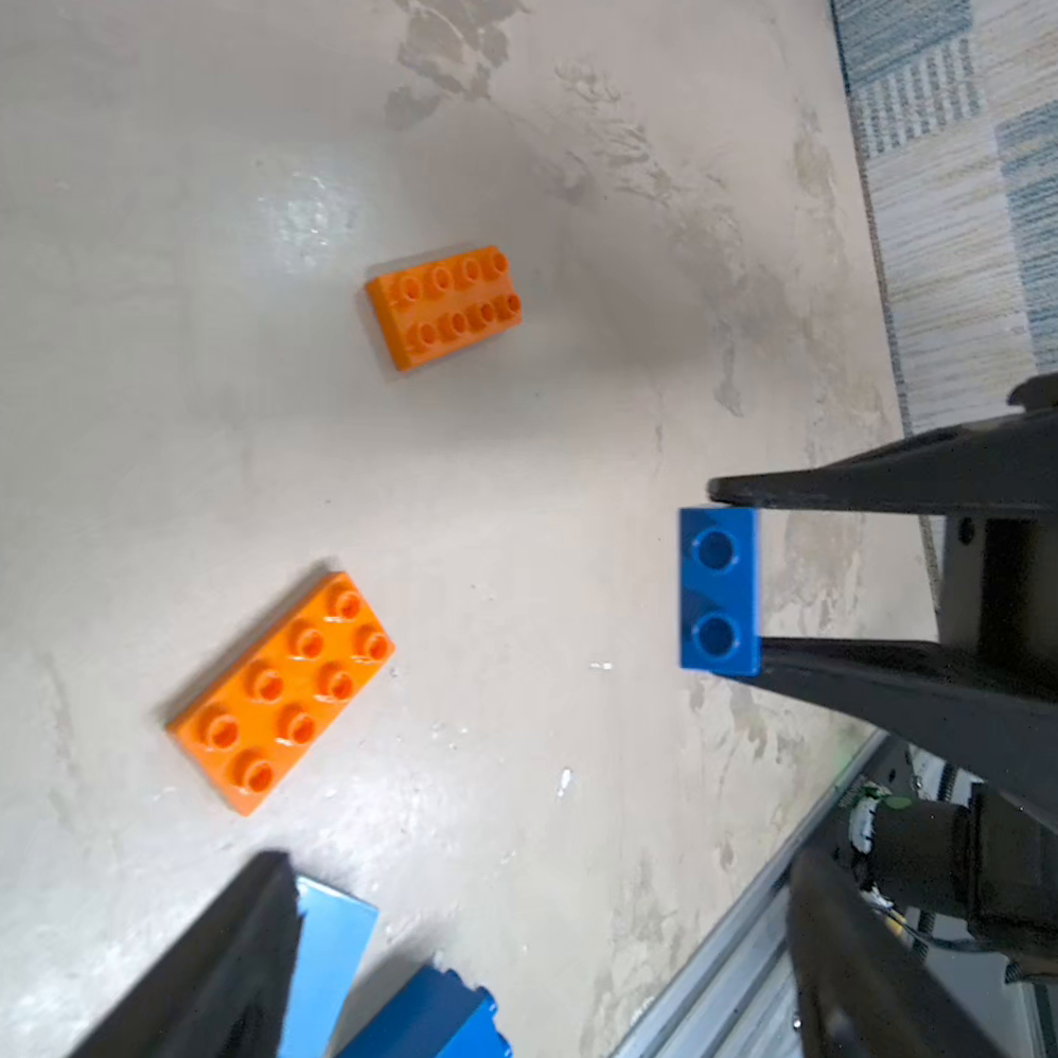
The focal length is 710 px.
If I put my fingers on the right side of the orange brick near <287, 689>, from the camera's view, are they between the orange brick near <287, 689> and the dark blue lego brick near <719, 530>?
yes
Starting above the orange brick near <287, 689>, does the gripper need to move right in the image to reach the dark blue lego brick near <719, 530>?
yes
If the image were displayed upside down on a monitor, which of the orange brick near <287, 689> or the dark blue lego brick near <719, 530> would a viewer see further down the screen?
the dark blue lego brick
